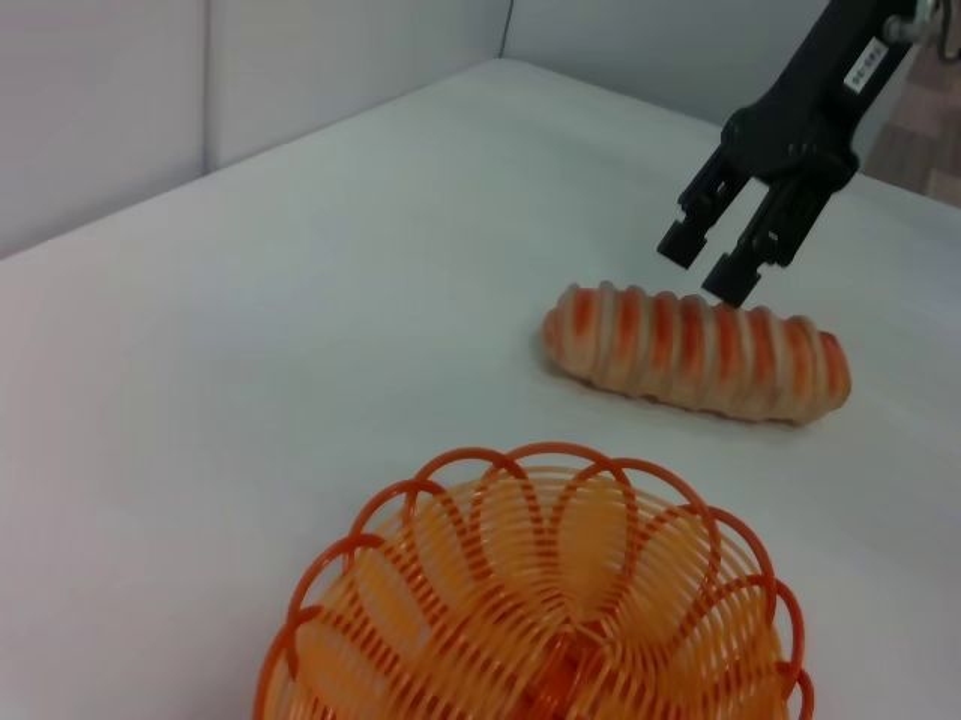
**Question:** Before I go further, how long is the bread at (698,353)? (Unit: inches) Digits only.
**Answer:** 5.4

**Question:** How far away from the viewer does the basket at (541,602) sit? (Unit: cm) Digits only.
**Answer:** 28.6

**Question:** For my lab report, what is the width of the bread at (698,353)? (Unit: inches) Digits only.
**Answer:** 1.9

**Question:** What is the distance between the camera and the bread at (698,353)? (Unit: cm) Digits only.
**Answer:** 39.0

